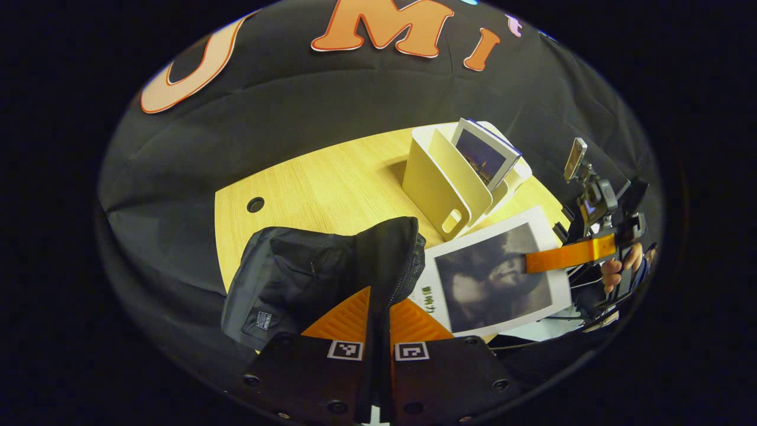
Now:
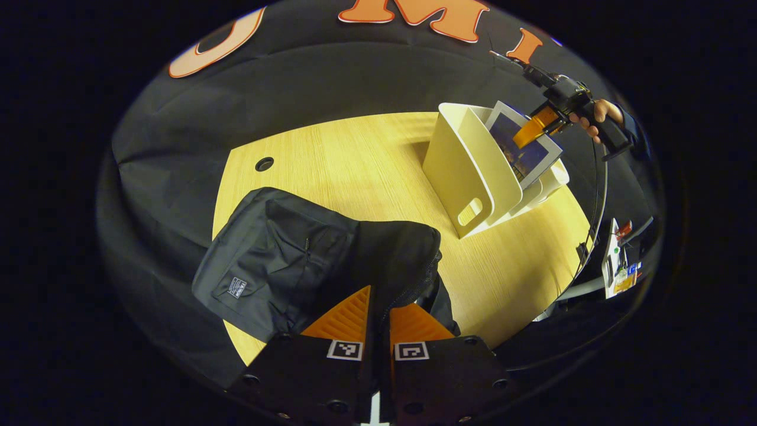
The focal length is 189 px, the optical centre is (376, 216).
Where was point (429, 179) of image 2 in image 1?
[409, 197]
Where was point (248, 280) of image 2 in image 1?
[272, 312]
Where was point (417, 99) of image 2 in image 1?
[386, 120]
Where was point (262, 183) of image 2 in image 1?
[260, 223]
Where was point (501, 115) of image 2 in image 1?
[464, 130]
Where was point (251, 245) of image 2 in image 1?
[266, 281]
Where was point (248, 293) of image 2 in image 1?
[274, 323]
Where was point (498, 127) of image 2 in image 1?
[463, 142]
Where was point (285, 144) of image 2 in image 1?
[270, 182]
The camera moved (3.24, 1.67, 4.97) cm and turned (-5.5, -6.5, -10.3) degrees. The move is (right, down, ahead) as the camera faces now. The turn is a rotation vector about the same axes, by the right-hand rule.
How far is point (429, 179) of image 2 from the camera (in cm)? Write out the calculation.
Match in image 1: (409, 197)
Lens distortion: small
Without the rotation = (409, 197) rotated by (5.5, 6.5, 10.3) degrees = (437, 186)
Shift in x = 437 - 429 = 8 px, too small to triangulate
Estimated depth: about 43.6 cm
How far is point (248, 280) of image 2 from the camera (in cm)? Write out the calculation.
Match in image 1: (272, 312)
Lens distortion: too large to triangulate
Estimated depth: about 23.8 cm
